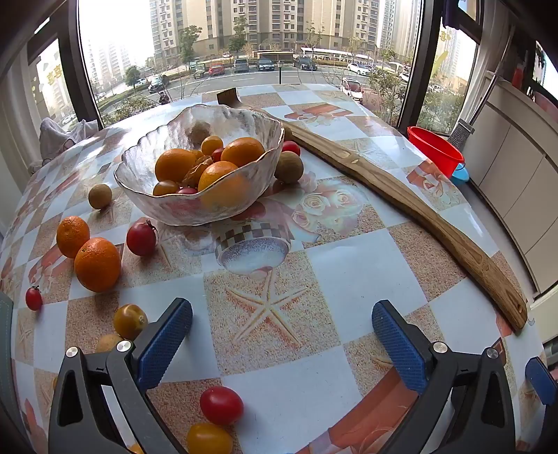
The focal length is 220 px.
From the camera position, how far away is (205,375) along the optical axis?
0.090 m

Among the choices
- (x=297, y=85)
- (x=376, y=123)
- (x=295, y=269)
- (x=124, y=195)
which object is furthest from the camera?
(x=297, y=85)

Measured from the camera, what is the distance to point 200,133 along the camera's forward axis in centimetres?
18.6

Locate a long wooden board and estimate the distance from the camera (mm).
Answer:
[401, 196], 153 mm

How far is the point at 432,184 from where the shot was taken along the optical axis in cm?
17.6

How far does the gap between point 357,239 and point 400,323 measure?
0.071m

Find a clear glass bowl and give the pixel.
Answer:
[244, 119]

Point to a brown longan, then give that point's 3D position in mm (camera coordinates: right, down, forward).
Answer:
(100,196), at (-175, -41, 151)

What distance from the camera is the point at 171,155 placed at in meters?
0.147

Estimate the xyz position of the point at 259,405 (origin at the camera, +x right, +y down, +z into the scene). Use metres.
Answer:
(-0.010, 0.082, 0.082)

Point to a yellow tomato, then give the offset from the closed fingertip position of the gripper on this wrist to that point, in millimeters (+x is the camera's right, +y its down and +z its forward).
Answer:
[130, 320], offset (-80, 9, -42)

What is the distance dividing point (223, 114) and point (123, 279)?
16.6cm

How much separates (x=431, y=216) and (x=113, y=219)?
27.5cm

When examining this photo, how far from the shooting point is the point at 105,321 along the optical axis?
3.96 inches

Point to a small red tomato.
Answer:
(34, 298)

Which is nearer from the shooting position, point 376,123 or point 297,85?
point 376,123

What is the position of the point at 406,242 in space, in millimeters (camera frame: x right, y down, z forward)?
(92, 3, 139)

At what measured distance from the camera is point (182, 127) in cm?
17.0

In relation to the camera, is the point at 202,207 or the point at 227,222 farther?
the point at 227,222

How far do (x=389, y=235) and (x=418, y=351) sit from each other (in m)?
0.096

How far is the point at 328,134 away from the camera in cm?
22.8

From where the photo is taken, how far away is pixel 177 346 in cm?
8.6
